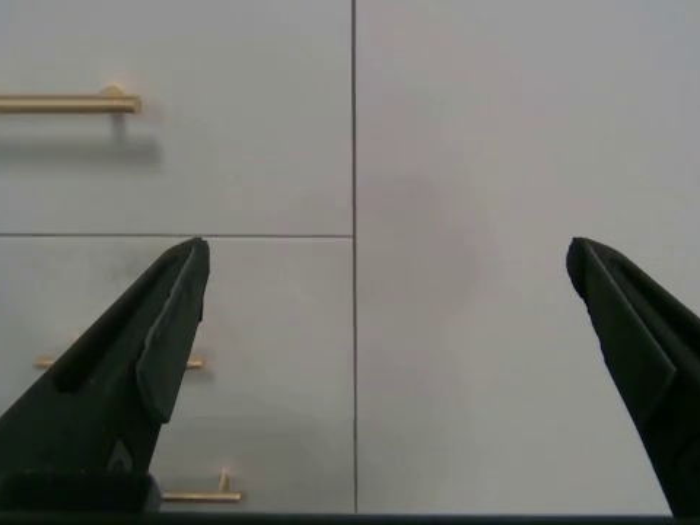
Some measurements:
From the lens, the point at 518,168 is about 35.1 cm away.
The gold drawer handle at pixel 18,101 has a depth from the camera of 28.4 cm.
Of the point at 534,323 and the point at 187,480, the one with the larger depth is the point at 187,480.
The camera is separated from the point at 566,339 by 46.3 cm.
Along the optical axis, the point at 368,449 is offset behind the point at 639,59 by 27.6 cm.
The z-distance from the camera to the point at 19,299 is 41.3 cm.
